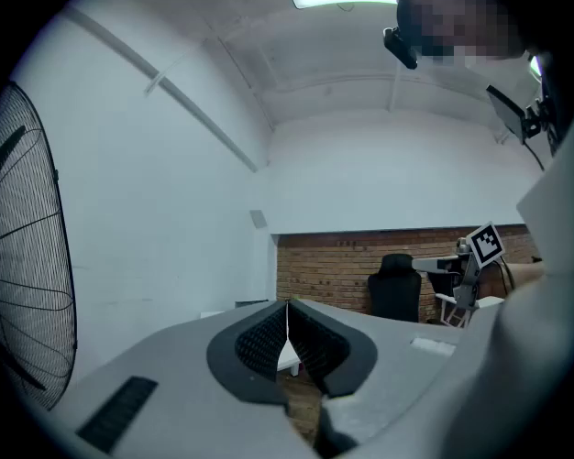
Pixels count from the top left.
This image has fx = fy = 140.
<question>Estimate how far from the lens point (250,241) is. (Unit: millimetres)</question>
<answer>1509 millimetres.</answer>
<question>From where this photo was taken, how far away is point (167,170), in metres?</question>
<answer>0.666 metres.</answer>
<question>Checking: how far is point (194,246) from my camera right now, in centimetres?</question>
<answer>86.1 centimetres.</answer>
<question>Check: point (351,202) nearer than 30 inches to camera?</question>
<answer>No.</answer>
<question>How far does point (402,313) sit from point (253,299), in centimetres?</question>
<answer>153.6 centimetres.</answer>
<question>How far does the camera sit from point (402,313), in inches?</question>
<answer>37.0 inches.</answer>
